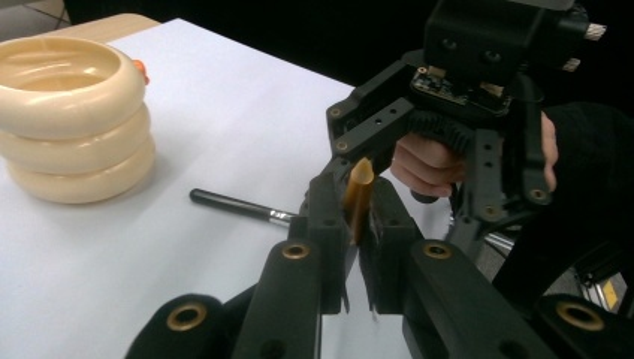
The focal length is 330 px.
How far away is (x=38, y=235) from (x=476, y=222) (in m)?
0.29

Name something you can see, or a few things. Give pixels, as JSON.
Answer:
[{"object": "brush", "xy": [358, 196]}]

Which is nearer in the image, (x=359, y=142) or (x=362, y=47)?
(x=359, y=142)

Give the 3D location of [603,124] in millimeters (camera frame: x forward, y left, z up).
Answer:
(252, -224, 43)

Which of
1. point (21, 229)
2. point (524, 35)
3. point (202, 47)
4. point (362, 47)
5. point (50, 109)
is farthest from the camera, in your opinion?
point (362, 47)

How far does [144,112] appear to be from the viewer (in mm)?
264

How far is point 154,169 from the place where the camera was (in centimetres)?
30.2

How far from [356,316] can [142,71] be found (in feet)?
0.83

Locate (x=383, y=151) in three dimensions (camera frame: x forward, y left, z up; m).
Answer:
(0.184, -0.038, 0.016)

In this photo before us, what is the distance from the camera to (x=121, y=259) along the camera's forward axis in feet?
0.77

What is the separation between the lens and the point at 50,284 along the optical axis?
0.21 metres

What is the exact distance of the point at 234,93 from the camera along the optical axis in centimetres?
42.1

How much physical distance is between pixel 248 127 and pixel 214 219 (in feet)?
0.45

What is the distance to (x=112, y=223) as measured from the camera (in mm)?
254

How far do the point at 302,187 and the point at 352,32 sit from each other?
644 mm

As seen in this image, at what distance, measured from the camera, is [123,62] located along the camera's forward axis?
0.24m

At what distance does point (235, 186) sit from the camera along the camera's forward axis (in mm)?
309

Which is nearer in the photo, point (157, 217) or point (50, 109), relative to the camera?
point (50, 109)
